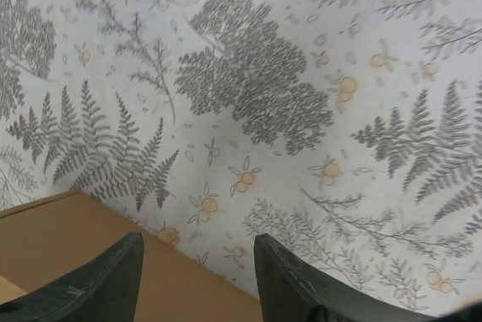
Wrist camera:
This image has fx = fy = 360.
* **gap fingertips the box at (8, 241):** 0.121 metres
